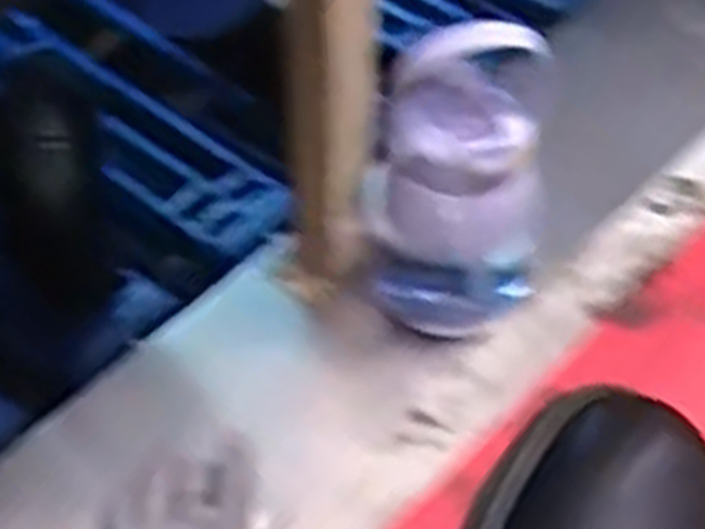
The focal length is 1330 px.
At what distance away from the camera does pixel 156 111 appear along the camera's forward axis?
121.7 centimetres

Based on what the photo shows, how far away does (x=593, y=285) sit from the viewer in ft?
2.481

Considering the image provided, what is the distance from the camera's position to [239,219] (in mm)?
1014

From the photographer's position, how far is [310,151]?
85.9 centimetres

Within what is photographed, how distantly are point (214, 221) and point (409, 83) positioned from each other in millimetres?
258

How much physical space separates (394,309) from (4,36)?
445mm

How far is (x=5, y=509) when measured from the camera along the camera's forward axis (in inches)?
31.21

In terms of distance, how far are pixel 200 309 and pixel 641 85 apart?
18.18 inches

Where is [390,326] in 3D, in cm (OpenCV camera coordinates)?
(2.7, 4.4, 95.3)

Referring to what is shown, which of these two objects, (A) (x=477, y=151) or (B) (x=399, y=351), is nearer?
(A) (x=477, y=151)

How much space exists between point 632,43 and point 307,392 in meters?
0.471

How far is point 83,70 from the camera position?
1193mm

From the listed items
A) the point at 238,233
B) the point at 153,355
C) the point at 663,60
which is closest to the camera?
the point at 153,355

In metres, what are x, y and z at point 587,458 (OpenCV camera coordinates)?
(0.063, 0.052, 0.359)

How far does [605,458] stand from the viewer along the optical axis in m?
0.361

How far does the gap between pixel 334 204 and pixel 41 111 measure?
0.267 meters

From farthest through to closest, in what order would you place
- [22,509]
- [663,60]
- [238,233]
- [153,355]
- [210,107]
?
[210,107], [663,60], [238,233], [153,355], [22,509]

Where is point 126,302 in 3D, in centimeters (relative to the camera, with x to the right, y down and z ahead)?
(-16.5, 2.8, 97.2)

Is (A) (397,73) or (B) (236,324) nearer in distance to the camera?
(A) (397,73)

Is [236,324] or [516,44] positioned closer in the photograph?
[516,44]

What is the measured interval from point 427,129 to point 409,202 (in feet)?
0.159

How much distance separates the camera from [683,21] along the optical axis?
1203 millimetres

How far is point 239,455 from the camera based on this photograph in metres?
0.806
